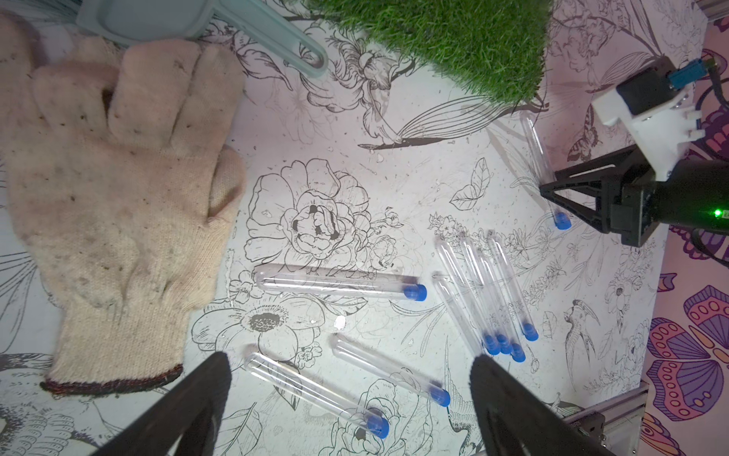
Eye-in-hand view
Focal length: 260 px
Query: depth from camera for the beige work glove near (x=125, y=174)
Result: Its depth is about 15.0cm.
Query: depth from camera for the tube near (x=259, y=364)
Result: Its depth is about 20.4cm.
Query: What side-to-side motion aligns the claw with the tube near (x=259, y=364)?
Result: My estimate is 7.4cm left.
Query: In the gripper's frame of reference, is the beige work glove up or down from the jaws' axis, and how much?
Result: Shift 4.4cm up to line up.
